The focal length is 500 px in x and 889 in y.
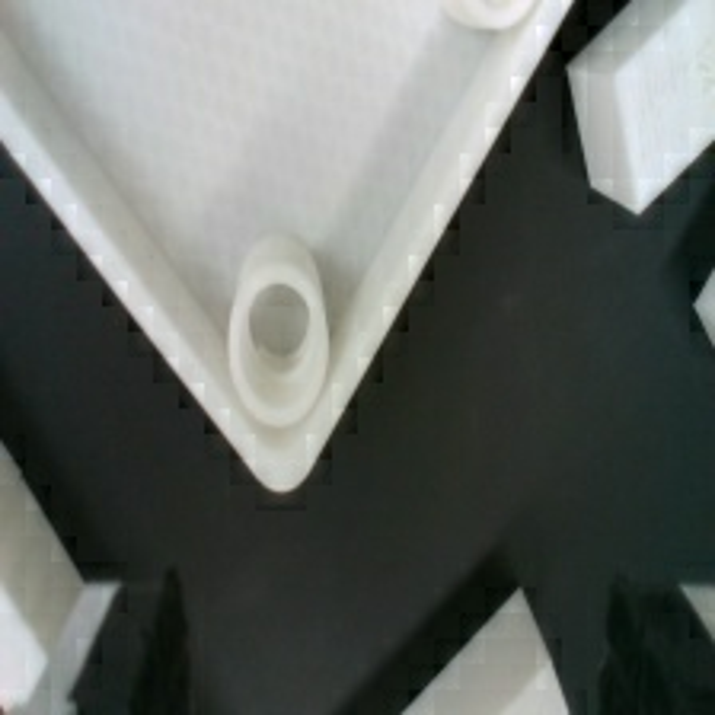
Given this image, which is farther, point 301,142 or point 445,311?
point 445,311

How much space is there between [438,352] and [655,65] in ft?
0.305

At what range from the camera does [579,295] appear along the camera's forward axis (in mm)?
211

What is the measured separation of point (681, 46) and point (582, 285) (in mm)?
62

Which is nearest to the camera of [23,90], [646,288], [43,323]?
[23,90]

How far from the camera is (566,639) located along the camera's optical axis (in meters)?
0.247

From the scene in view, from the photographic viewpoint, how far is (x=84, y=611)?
0.075 metres

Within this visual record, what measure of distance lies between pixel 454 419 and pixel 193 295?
10.9 cm

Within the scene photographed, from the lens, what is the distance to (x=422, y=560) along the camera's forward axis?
22.5cm

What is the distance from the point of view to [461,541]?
0.226 metres

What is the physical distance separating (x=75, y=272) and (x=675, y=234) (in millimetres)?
236

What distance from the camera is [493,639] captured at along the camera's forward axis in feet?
0.757

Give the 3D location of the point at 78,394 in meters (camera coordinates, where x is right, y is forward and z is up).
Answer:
(-0.105, 0.186, -0.009)

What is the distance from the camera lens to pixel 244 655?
0.220m

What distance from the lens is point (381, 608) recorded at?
22.6cm

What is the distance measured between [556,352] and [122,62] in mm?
177

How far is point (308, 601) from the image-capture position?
0.220 meters

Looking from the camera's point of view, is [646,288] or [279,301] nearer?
[279,301]

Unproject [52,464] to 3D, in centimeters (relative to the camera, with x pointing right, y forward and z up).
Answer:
(-11.6, 19.0, -2.4)

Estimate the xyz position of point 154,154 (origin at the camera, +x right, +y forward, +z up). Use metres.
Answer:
(-0.071, 0.173, 0.038)

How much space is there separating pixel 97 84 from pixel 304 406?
0.090 meters

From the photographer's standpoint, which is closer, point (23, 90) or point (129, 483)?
point (23, 90)

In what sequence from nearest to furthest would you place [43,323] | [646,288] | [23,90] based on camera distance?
1. [23,90]
2. [43,323]
3. [646,288]
